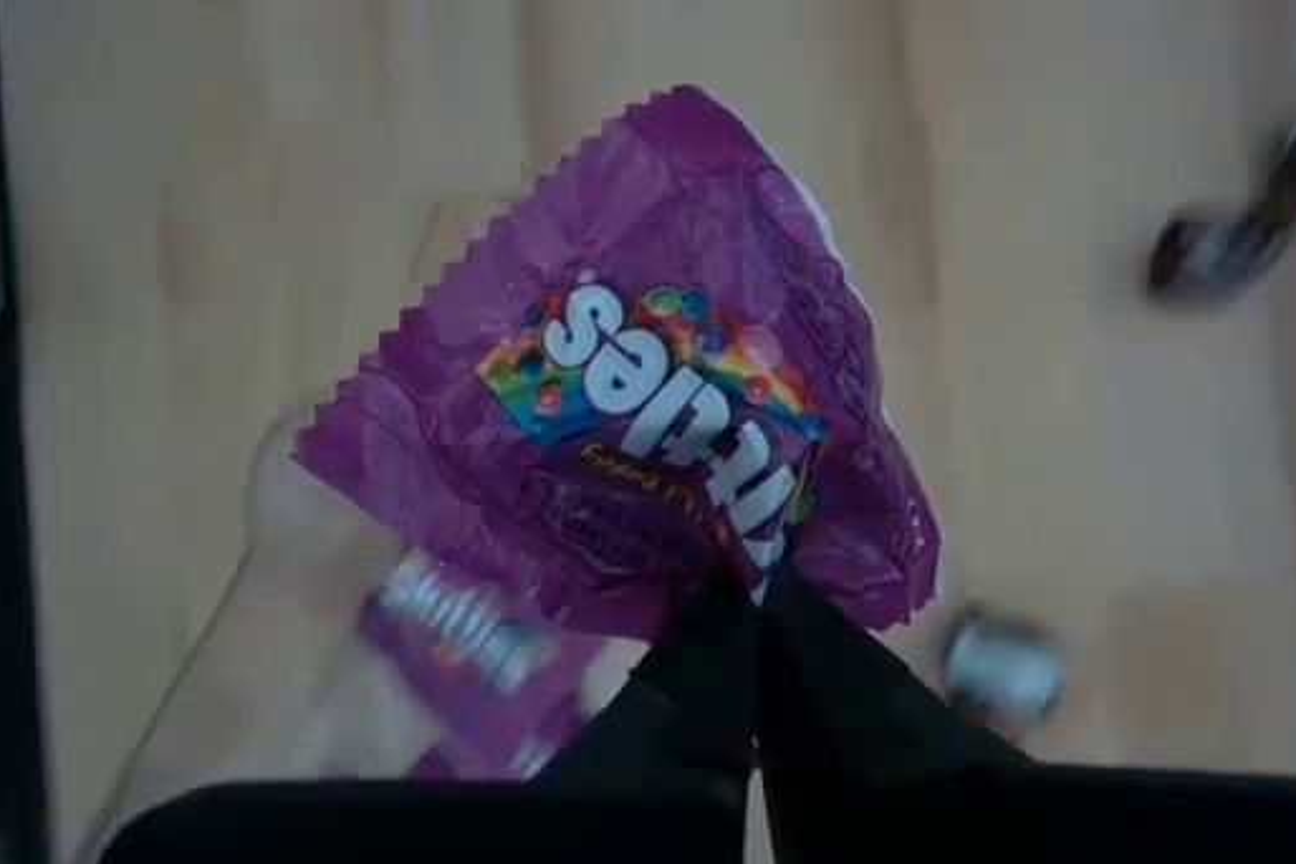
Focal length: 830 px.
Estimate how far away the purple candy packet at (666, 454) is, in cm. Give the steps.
Actual span ≈ 5.9 cm
Edges: (524, 597), (846, 275)
Span in the image = √((846 - 524)² + (597 - 275)²) = 455 px
Depth = focal length × actual span / span in the image = 830 × 5.9 / 455 = 10.8 cm
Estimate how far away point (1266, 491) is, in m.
0.274
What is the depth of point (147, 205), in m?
0.301
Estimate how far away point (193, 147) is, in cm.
30.1
